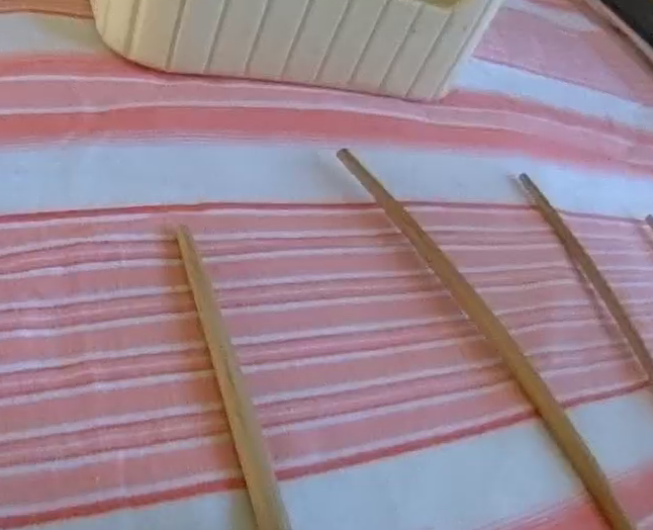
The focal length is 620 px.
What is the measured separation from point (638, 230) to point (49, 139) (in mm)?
279

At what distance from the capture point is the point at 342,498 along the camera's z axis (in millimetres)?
142

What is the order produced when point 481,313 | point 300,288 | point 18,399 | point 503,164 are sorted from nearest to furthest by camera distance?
1. point 18,399
2. point 300,288
3. point 481,313
4. point 503,164

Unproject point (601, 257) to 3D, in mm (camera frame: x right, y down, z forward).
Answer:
(126, -8, 265)

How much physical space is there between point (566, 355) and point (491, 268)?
0.133ft

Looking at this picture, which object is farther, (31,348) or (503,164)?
(503,164)

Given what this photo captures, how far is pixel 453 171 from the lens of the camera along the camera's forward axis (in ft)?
0.808

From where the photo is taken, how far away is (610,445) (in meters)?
0.195

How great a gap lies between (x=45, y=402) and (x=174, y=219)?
6.6 cm

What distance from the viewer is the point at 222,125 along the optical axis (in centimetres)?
20.6

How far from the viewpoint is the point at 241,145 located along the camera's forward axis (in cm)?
20.4

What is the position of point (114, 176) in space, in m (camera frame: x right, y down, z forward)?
(-0.060, -0.027, 0.174)

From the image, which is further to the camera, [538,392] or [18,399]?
[538,392]

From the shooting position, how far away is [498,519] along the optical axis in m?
0.158

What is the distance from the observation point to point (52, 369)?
131 mm

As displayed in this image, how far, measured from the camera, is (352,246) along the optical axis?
194 millimetres

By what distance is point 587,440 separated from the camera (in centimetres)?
19.1

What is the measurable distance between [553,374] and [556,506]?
0.046m

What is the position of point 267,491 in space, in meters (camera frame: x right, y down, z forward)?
(-0.012, 0.051, 0.135)

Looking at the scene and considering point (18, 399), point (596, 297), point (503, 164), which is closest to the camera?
point (18, 399)

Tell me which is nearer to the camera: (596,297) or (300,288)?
(300,288)

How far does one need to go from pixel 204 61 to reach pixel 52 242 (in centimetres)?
9.9

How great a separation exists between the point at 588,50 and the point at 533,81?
14.3 cm
